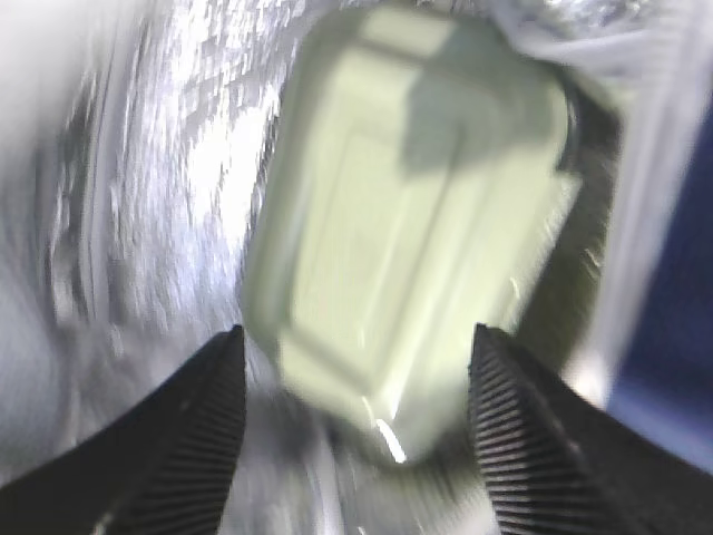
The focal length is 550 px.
- Order the surface at (658, 331) and the surface at (643, 494) by distance to the camera: which is closest?
- The surface at (643, 494)
- Which has the lower depth value, the surface at (612, 279) or the surface at (516, 431)?
- The surface at (516, 431)
- If you stretched a string from the surface at (609, 21) straight to the surface at (602, 159), how long would it be?
- About 3.6 centimetres
- Estimate the camera's range to the surface at (609, 21).
- About 14.6 centimetres
- need distance the surface at (658, 331) to the surface at (612, 279)
- About 1.8 centimetres
- Let me check the distance from the surface at (606, 397) to the surface at (643, 494).
- About 11.0 centimetres
